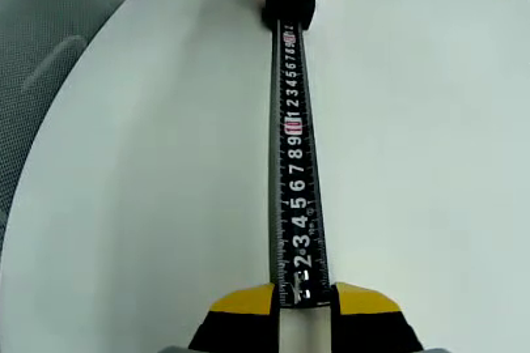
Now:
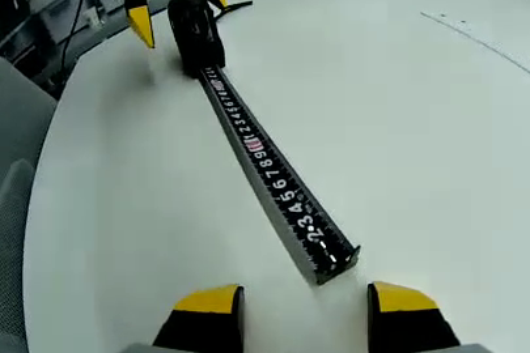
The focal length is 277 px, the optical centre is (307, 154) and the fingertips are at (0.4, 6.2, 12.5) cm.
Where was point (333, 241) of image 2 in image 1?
[316, 278]
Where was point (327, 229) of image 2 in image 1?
[317, 262]
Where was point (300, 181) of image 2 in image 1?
[318, 192]
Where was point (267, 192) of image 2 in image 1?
[278, 191]
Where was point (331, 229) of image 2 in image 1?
[321, 264]
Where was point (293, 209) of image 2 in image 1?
[296, 222]
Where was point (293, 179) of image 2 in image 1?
[313, 187]
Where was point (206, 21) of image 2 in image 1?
out of view
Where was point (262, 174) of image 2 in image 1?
[284, 166]
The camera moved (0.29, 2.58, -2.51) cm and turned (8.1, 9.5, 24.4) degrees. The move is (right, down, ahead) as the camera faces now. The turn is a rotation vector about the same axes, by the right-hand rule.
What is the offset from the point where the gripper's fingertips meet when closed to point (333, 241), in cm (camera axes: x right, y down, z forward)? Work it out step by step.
Match in image 1: (316, 278)
Lens distortion: small
With the camera's turn undone = (316, 278) rotated by (-8.1, -9.5, -24.4) degrees = (333, 320)
Shift in y = 320 - 241 = 79 px
Pixels from centre = 320 - 154 = 166 px
Depth = (focal length * move down - pixels from centre * move ahead) / shift = (277 * 2.58 - 166 * (-2.51)) / 79 = (714.66 - (-416.66)) / 79 = 1131.32 / 79 = 14.3 cm
Right of the camera ~ 1.4 cm
Down from the camera ~ 4.7 cm
From the fingertips = (right, down, depth) - fingertips = (1.4, 4.7, 14.3) - (0.4, 6.2, 12.5) = (1.0, -1.5, 1.8) cm
Between the fingers? no
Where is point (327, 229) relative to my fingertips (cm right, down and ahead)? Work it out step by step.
Match in image 1: (317, 262)
Lens distortion: small
With the camera's turn undone = (317, 262) rotated by (-8.1, -9.5, -24.4) degrees = (327, 303)
Shift in y = 303 - 229 = 74 px
Pixels from centre = 303 - 154 = 149 px
Depth = (focal length * move down - pixels from centre * move ahead) / shift = (277 * 2.58 - 149 * (-2.51)) / 74 = (714.66 - (-373.99)) / 74 = 1088.65 / 74 = 14.7 cm
Right of the camera = (x - centre x) * depth / focal length = (327 - 307) * 14.7 / 277 = 1.1 cm
Down from the camera = (y - centre y) * depth / focal length = (229 - 154) * 14.7 / 277 = 4.0 cm
From the fingertips = (right, down, depth) - fingertips = (1.1, 4.0, 14.7) - (0.4, 6.2, 12.5) = (0.7, -2.2, 2.2) cm
Between the fingers? no
